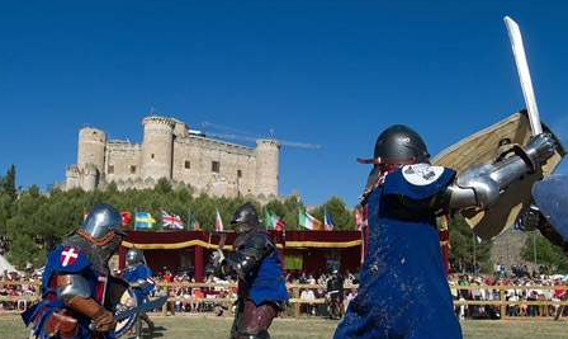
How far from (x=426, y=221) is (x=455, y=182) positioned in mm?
280

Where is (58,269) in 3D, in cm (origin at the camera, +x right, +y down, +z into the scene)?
(-184, 82, 453)

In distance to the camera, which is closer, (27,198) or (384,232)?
(384,232)

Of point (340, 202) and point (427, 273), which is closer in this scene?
point (427, 273)

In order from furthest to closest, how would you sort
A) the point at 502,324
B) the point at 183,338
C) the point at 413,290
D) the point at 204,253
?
the point at 204,253
the point at 502,324
the point at 183,338
the point at 413,290

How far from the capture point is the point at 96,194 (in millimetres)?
65523

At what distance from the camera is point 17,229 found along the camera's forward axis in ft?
183

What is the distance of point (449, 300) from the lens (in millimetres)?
3190

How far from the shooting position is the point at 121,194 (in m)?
67.7

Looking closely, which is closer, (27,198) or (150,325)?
(150,325)

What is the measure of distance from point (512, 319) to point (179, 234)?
19132 mm

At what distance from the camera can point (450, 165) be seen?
4372 mm

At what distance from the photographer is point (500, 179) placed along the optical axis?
10.5ft

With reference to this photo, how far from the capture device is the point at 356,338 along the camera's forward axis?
10.8 ft

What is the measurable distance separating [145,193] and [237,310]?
63.2 meters

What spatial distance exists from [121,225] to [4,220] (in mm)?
61036

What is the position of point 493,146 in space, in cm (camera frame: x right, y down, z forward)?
(153, -15, 432)

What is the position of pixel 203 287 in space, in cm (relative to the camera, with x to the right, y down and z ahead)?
(-259, 379, 1796)

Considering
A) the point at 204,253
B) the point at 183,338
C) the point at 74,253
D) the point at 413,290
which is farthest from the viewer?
the point at 204,253

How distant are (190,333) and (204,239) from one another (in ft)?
63.7

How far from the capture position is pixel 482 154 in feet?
14.4

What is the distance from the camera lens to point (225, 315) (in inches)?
691

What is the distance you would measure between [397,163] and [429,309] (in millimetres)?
906
